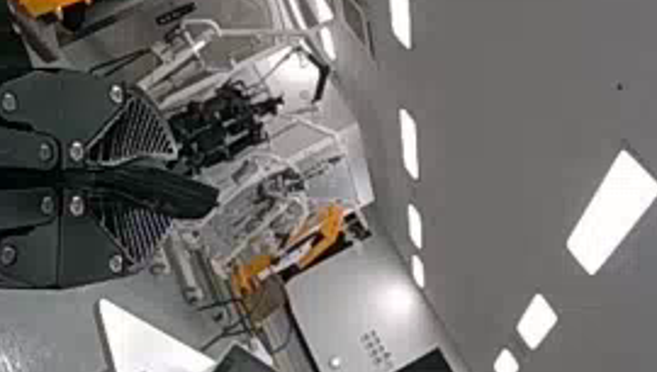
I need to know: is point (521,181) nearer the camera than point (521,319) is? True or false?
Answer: True.
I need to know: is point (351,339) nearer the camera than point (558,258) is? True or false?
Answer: False.
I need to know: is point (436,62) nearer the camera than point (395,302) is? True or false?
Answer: True.
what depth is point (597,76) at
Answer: Approx. 8.4 ft.
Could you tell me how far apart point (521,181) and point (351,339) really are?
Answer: Approx. 18.3 ft.
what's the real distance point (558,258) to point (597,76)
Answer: Approx. 5.9 ft.
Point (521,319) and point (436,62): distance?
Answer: Approx. 9.3 ft.
